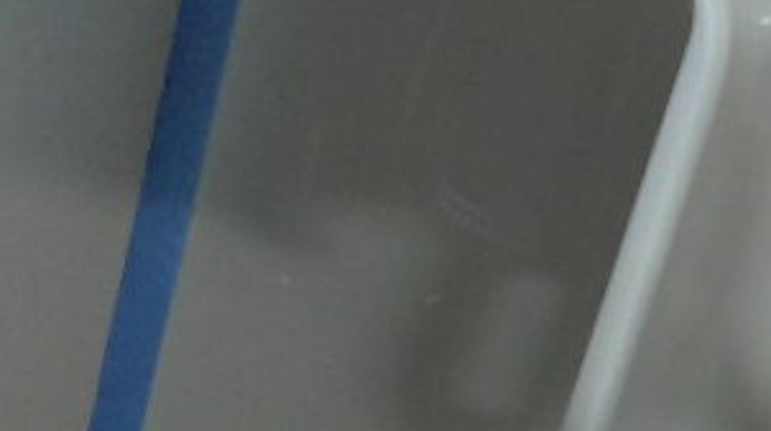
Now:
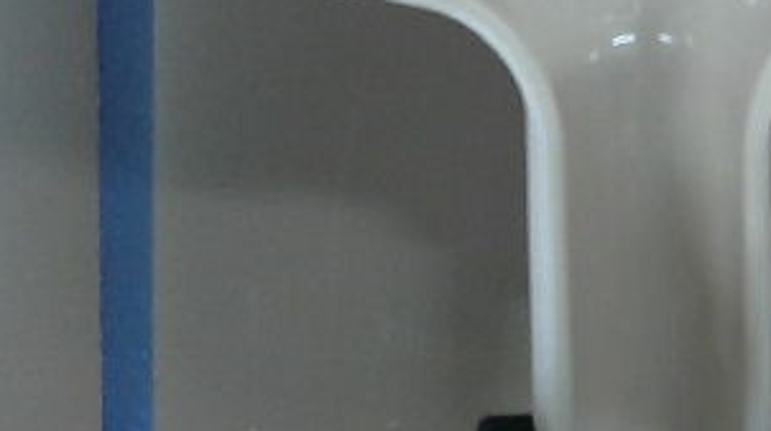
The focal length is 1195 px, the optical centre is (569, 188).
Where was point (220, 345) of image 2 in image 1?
[272, 179]
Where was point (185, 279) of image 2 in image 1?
[251, 101]
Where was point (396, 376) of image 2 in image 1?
[447, 245]
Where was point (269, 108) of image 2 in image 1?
out of view
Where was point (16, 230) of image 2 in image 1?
[86, 16]
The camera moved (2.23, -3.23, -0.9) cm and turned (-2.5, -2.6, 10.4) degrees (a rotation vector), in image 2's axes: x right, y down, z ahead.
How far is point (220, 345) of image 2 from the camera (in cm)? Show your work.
Same point in image 1: (272, 179)
Lens distortion: small
Corrected for the turn = (272, 179) rotated by (2.5, 2.6, -10.4) degrees = (327, 176)
Shift in y = 176 − 345 = -169 px
Pixels from centre = 176 − 188 = -12 px
Depth = (focal length × move down − pixels from centre × move ahead) / shift = (1195 × (-3.23) − (-12) × (-0.9)) / (-169) = (-3859.85 − 10.8) / (-169) = -3870.65 / (-169) = 22.9 cm
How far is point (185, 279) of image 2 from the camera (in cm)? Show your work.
Same point in image 1: (251, 101)
Lens distortion: small
Corrected for the turn = (251, 101) rotated by (2.5, 2.6, -10.4) degrees = (292, 104)
Shift in y = 104 − 279 = -175 px
Pixels from centre = 104 − 188 = -84 px
Depth = (focal length × move down − pixels from centre × move ahead) / shift = (1195 × (-3.23) − (-84) × (-0.9)) / (-175) = (-3859.85 − 75.6) / (-175) = -3935.45 / (-175) = 22.5 cm
